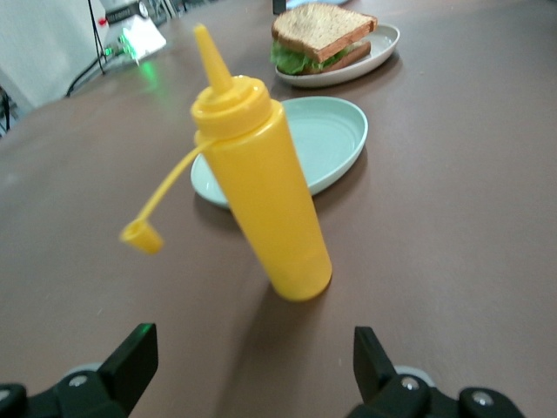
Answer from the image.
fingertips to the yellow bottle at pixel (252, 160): 8.3 centimetres
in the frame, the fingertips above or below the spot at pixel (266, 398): above
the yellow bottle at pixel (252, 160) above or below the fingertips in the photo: above
